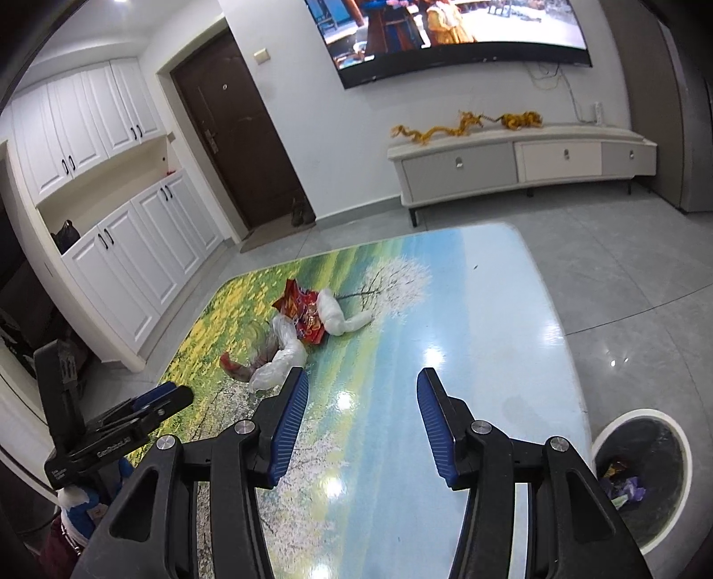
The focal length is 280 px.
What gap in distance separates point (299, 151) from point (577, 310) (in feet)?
5.37

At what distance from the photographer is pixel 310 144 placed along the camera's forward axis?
1.43 m

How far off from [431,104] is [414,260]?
1.34m

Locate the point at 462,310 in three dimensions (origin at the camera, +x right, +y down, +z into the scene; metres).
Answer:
(0.105, 0.007, 0.278)

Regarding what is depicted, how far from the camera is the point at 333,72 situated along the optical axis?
110.5 cm

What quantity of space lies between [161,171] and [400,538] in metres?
2.85

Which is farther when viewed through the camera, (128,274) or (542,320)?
(128,274)

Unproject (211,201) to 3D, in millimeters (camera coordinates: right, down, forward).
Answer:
(-1389, -944, 2138)

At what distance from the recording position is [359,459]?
0.649 ft

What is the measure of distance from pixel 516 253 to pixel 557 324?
0.406 feet

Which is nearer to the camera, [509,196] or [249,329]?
[249,329]

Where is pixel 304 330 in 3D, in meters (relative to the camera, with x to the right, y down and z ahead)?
(-0.067, 0.030, 0.314)

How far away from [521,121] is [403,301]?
144.7 centimetres

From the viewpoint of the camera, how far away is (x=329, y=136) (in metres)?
1.39

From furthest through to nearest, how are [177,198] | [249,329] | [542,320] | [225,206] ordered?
[225,206]
[177,198]
[249,329]
[542,320]

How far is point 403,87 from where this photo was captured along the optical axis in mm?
1133

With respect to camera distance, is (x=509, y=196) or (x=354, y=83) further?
(x=509, y=196)

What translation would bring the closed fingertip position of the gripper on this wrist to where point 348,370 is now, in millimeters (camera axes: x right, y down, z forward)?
(-15, 30, 143)

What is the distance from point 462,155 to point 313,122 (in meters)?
0.86

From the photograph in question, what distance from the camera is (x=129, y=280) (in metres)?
1.37

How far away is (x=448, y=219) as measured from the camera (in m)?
1.35

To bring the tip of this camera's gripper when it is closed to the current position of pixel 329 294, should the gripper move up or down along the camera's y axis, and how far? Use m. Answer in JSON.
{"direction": "up", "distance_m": 0.047}

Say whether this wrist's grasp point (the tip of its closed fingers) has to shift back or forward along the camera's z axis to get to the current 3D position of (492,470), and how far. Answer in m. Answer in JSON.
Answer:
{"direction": "back", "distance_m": 0.073}

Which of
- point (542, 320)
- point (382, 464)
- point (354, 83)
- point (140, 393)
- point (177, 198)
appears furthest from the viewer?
point (177, 198)

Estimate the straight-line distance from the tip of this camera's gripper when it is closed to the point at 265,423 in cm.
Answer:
6.0

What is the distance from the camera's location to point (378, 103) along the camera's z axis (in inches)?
47.90

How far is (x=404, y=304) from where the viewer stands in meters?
0.32
